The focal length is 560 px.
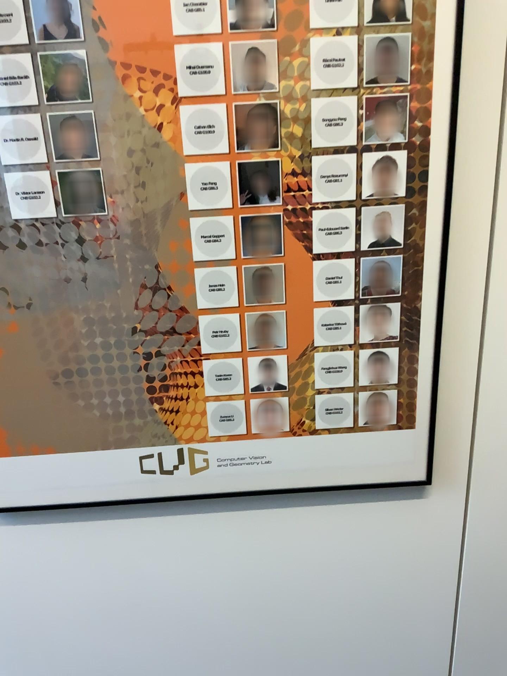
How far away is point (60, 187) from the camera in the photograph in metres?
0.95

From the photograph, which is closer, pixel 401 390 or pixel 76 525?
pixel 401 390

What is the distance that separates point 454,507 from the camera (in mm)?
1216

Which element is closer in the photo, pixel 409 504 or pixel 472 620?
pixel 409 504

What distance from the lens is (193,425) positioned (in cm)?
110

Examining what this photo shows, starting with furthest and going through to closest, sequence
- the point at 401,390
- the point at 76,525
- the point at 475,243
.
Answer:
the point at 76,525, the point at 401,390, the point at 475,243

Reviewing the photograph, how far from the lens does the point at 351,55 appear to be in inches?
35.4

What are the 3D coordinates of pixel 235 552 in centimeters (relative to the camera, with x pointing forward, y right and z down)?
(123, -4, 48)

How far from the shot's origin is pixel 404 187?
0.97 m

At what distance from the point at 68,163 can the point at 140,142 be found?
0.12 metres

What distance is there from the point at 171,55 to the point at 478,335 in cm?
74

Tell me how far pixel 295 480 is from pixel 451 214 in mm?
601

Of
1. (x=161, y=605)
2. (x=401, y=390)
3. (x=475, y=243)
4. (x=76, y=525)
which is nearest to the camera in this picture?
(x=475, y=243)

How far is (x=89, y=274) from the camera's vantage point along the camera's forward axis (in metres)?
1.00

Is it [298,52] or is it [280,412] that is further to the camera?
[280,412]

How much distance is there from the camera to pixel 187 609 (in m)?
1.28

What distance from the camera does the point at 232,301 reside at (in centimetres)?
102

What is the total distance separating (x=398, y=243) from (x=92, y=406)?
0.65 m

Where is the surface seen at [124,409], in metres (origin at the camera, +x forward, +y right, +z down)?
(1.09, -0.25, 0.15)

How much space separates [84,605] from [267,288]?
83 centimetres

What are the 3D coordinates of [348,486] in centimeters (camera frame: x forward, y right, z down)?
(117, 20, 32)

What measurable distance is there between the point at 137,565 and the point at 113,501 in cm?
17

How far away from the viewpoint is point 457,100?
95cm
